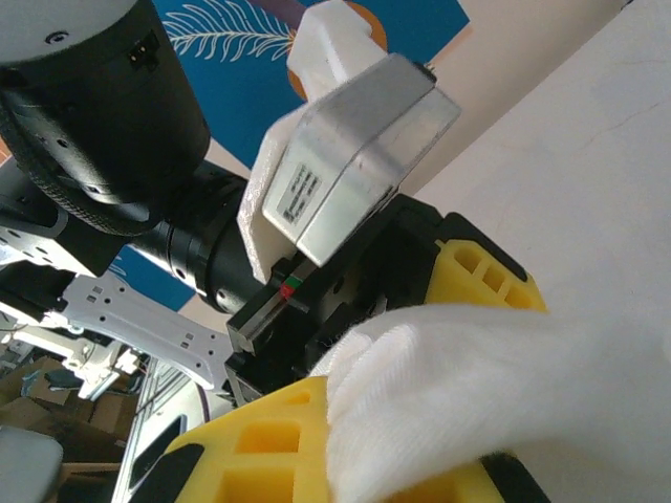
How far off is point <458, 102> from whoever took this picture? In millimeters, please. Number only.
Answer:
691
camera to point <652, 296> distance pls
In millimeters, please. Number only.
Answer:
348
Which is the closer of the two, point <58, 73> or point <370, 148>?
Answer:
point <370, 148>
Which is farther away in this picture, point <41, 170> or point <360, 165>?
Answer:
point <41, 170>
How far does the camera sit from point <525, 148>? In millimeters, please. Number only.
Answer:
569
